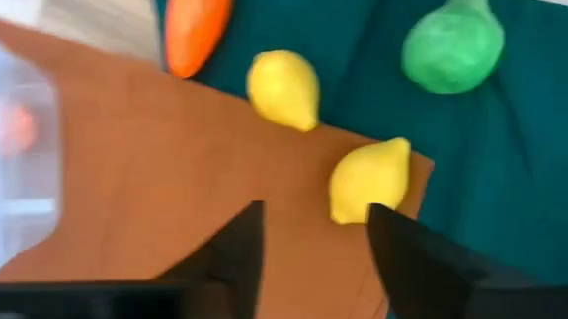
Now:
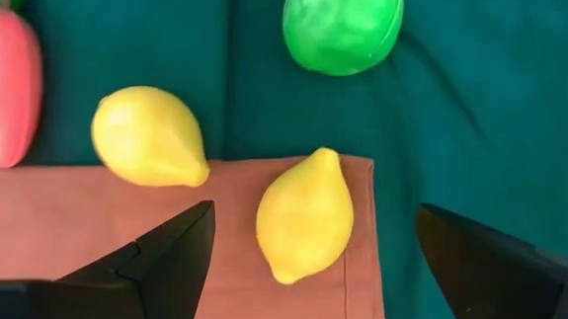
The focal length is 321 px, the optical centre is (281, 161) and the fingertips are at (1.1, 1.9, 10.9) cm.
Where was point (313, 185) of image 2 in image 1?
[383, 162]
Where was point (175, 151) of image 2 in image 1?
[298, 102]
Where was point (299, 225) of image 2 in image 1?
[365, 183]
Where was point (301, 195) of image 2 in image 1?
[371, 166]
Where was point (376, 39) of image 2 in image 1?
[469, 72]
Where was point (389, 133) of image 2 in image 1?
[455, 146]
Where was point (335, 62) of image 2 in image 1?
[432, 80]
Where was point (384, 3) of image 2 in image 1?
[484, 50]
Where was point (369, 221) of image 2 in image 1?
[415, 204]
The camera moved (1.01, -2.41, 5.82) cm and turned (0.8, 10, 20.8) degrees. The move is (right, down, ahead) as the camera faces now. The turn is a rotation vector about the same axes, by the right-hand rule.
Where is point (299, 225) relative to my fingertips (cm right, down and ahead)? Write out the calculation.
Match in image 1: (365, 183)
Lens distortion: small
Without the rotation = (365, 183) rotated by (-0.8, -10, -20.8) degrees = (311, 166)
Disparity in y = 166 - 225 = -59 px
Pixels from centre = 166 - 161 = 5 px
Depth = (focal length * move down - pixels from centre * move ahead) / disparity = (321 * (-2.41) - 5 * 5.82) / (-59) = (-773.61 - 29.1) / (-59) = -802.71 / (-59) = 13.6 cm
Right of the camera = (x - centre x) * depth / focal length = (299 - 281) * 13.6 / 321 = 0.8 cm
Down from the camera = (y - centre y) * depth / focal length = (225 - 161) * 13.6 / 321 = 2.7 cm
From the fingertips = (right, down, depth) - fingertips = (0.8, 2.7, 13.6) - (1.1, 1.9, 10.9) = (-0.3, 0.8, 2.7) cm
Between the fingers? no
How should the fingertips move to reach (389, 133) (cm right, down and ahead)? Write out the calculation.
Match in image 1: (455, 146)
Lens distortion: small
Without the rotation = (455, 146) rotated by (-0.8, -10, -20.8) degrees = (375, 104)
Disparity in y = 104 - 133 = -29 px
Pixels from centre = 104 - 161 = -57 px
Depth = (focal length * move down - pixels from centre * move ahead) / disparity = (321 * (-2.41) - (-57) * 5.82) / (-29) = (-773.61 - (-331.74)) / (-29) = -441.87 / (-29) = 15.2 cm
Right of the camera = (x - centre x) * depth / focal length = (389 - 281) * 15.2 / 321 = 5.1 cm
Down from the camera = (y - centre y) * depth / focal length = (133 - 161) * 15.2 / 321 = -1.3 cm
From the fingertips = (right, down, depth) - fingertips = (5.1, -1.3, 15.2) - (1.1, 1.9, 10.9) = (4.0, -3.2, 4.3) cm
Between the fingers? no
